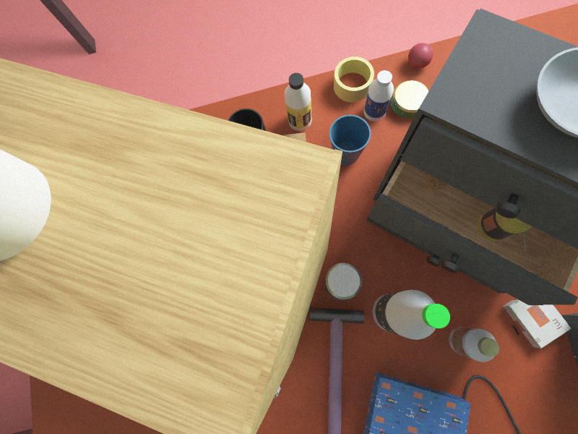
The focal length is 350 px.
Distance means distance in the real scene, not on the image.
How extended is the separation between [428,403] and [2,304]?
2.162 feet

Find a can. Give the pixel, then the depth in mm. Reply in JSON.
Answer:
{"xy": [408, 98], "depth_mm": 818}

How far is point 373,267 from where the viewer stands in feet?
2.51

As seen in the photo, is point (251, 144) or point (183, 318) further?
point (251, 144)

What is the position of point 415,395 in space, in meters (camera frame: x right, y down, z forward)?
(0.232, 0.326, 0.645)

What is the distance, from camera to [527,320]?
689mm

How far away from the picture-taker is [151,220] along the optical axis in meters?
0.29

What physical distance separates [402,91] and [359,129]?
0.516 ft

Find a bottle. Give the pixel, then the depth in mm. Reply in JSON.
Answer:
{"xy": [378, 96], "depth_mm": 756}

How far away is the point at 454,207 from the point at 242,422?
0.55 m

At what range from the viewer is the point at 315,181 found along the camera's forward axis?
11.17 inches

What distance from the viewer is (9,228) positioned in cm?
26.4

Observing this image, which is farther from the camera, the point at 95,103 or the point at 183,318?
the point at 95,103

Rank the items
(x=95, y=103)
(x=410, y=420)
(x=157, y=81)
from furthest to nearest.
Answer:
(x=157, y=81), (x=410, y=420), (x=95, y=103)

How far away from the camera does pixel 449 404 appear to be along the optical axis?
637mm

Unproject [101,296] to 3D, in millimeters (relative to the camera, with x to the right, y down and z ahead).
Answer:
(-146, 62, 274)

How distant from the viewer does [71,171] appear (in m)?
0.30

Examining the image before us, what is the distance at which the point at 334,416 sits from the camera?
67.6 centimetres

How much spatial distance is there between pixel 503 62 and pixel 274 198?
0.37m
